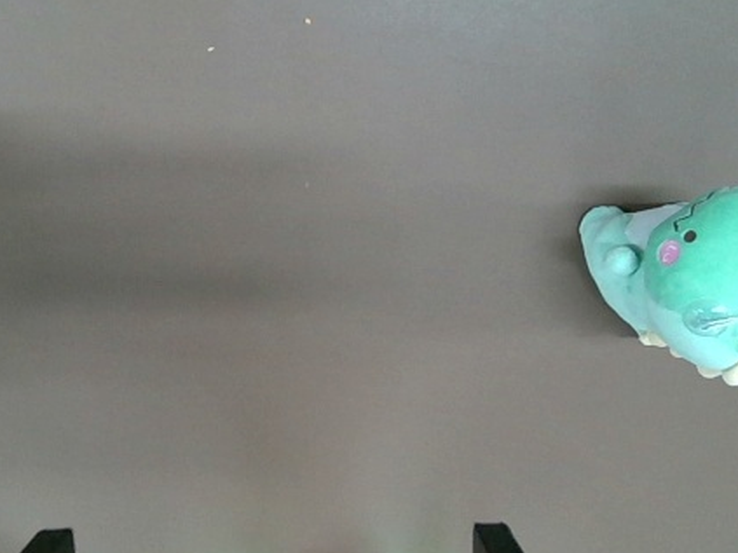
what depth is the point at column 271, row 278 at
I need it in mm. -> 618 mm
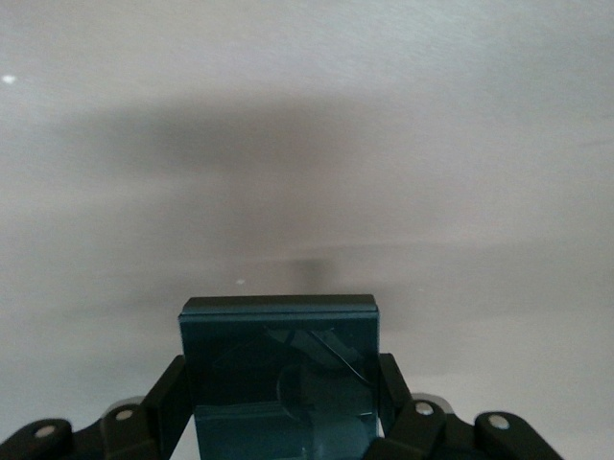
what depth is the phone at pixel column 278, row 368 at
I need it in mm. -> 138 mm
